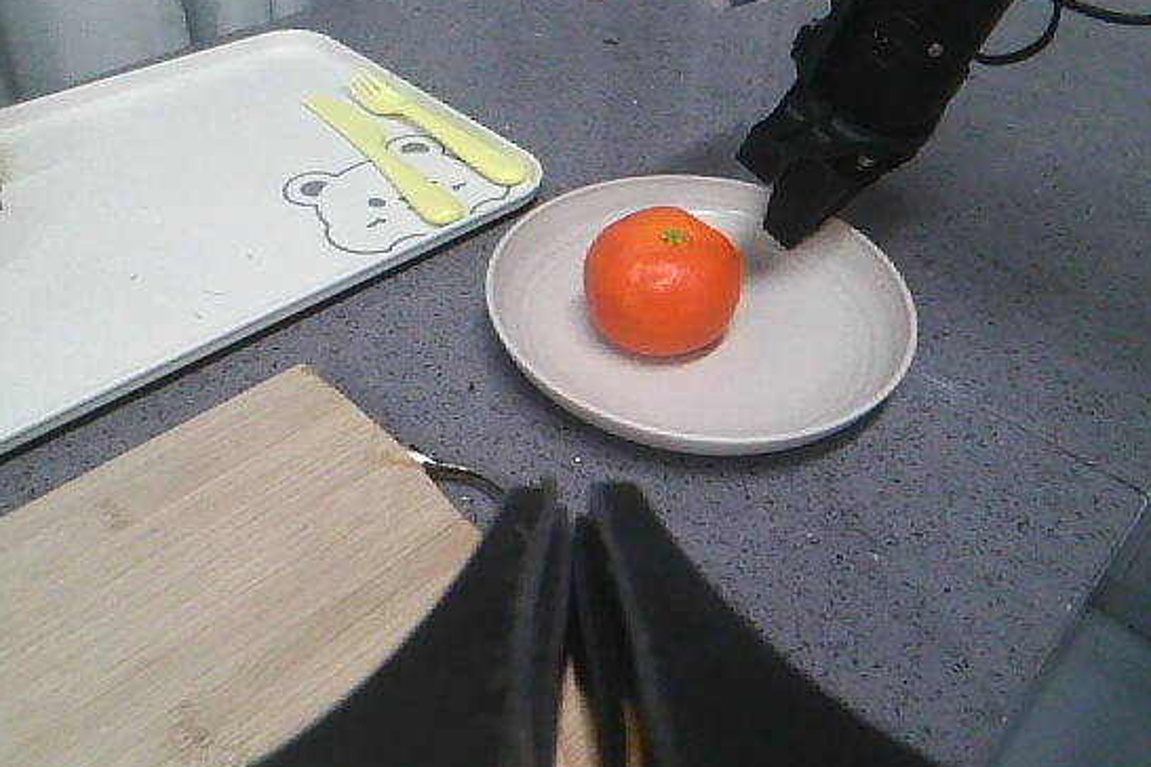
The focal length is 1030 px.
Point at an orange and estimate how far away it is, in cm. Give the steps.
Pixel: (660, 268)
Edges: (584, 281), (740, 281)
Span in pixels = 740 - 584 = 156 px
True span ≈ 6.9 cm
Distance from the camera = focal length × true span / span in pixels = 1030 × 6.9 / 156 = 45.6 cm
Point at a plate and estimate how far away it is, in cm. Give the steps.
Pixel: (814, 348)
Edges: (487, 293), (915, 336)
Span in pixels = √((915 - 487)² + (336 - 293)²) = 430 px
True span ≈ 19.4 cm
Distance from the camera = focal length × true span / span in pixels = 1030 × 19.4 / 430 = 46.5 cm
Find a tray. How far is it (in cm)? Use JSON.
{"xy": [163, 209], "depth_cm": 55.5}
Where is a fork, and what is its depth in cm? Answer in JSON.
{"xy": [500, 167], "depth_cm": 59.2}
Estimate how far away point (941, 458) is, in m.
0.438
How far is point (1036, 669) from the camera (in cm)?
36.1
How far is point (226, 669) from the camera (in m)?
0.332
